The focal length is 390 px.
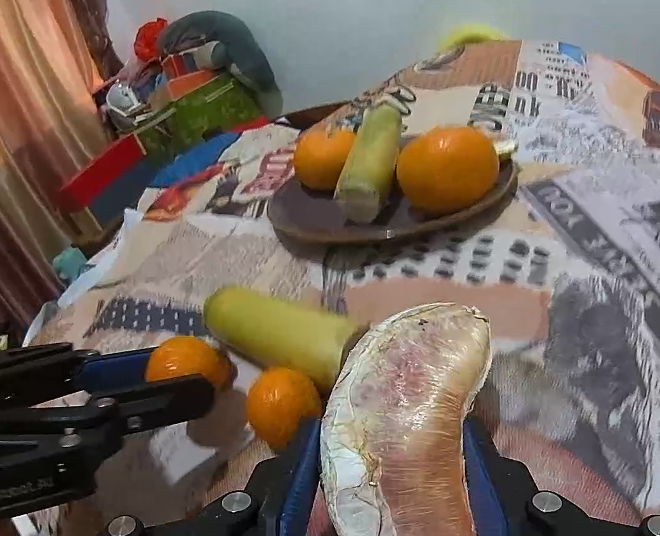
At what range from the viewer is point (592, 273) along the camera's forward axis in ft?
0.574

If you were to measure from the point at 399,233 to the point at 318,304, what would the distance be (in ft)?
0.209

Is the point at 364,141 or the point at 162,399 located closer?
the point at 162,399

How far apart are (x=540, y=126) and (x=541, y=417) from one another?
14.20 inches

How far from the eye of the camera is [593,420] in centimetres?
11.8

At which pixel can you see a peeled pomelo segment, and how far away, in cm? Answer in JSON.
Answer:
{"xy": [409, 458], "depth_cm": 9.3}

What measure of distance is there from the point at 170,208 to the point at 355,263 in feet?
1.056

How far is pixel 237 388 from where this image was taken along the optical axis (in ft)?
0.630

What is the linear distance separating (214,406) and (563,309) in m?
0.181

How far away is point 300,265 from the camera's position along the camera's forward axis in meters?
0.268

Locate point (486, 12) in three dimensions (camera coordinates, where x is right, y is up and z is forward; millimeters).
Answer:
(499, 944, 1107)

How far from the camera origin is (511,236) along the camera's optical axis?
0.220 meters

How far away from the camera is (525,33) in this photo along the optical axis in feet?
3.584

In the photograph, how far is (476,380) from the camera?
0.362 ft

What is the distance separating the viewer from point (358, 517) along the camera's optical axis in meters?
0.083

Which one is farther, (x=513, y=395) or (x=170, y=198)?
(x=170, y=198)

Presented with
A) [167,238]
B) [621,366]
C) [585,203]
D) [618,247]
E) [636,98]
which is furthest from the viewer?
[636,98]

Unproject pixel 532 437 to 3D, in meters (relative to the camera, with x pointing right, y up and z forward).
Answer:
(0.075, -0.062, 0.123)
